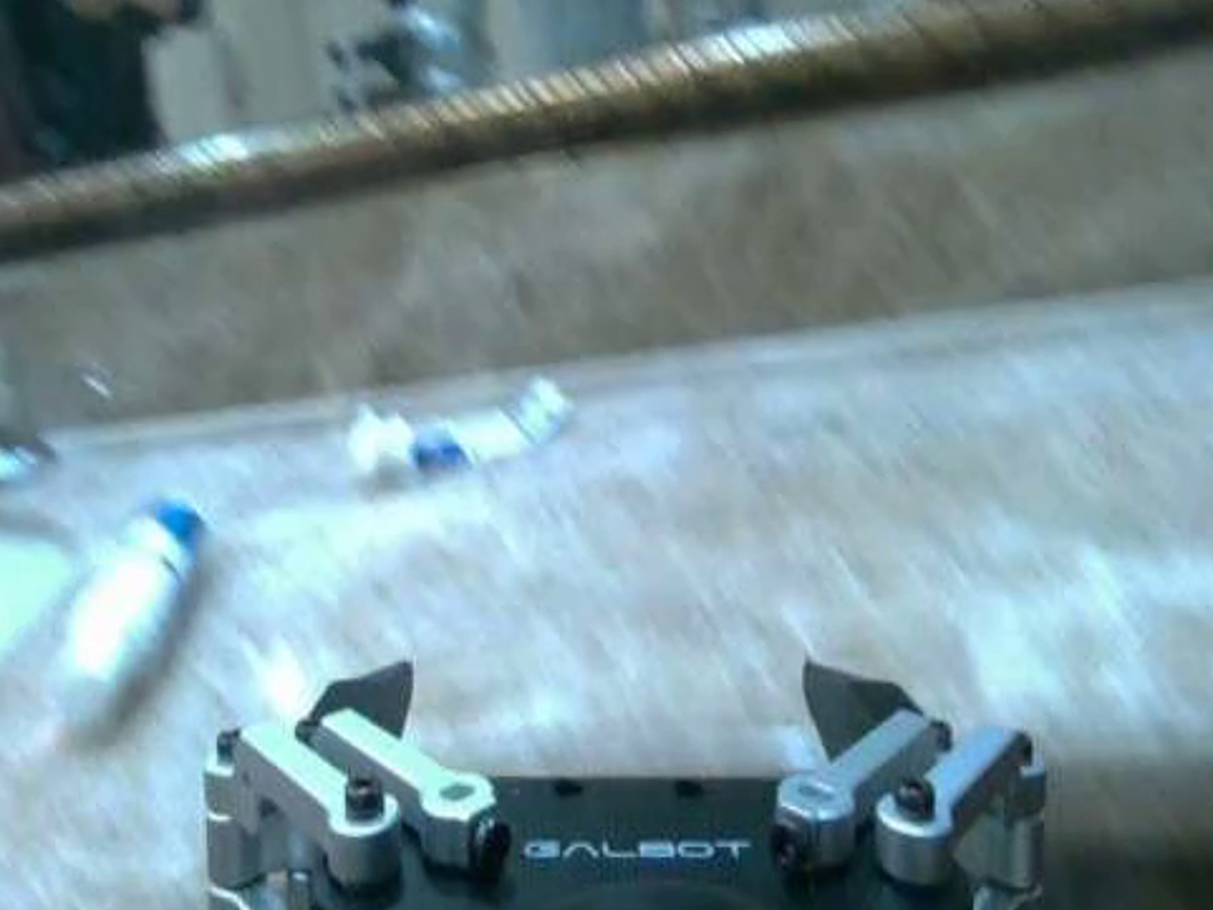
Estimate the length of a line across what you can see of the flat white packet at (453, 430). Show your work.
Actual size ≈ 15.9 cm
Opposite edges: (345, 446), (567, 414)
Size in the image = sqrt((567 - 345)^2 + (446 - 414)^2) = 224 px
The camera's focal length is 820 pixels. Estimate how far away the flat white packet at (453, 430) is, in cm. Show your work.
Depth = focal length * actual size / size in the image = 820 * 15.9 / 224 = 58.2 cm
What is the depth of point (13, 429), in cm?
78.1
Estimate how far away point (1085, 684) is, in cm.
30.9
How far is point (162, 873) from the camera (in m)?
0.311
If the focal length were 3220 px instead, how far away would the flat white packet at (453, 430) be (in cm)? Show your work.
Depth = focal length * actual size / size in the image = 3220 * 15.9 / 224 = 228.6 cm
